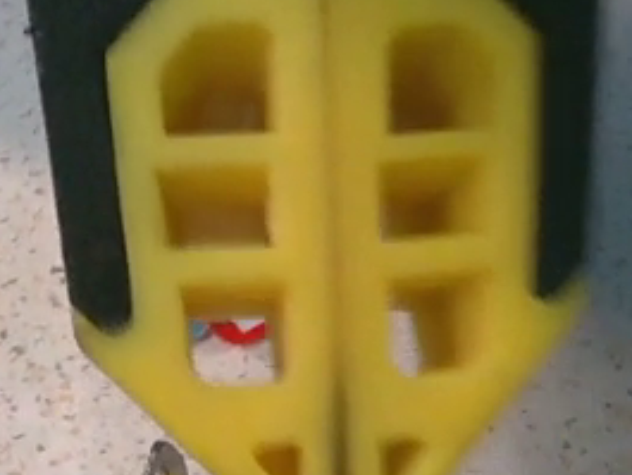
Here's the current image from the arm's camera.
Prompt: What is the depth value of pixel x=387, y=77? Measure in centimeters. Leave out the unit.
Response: 9.3

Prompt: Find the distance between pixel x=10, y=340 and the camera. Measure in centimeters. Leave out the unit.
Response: 28.3

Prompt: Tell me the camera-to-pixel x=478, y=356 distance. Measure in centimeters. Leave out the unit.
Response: 9.6

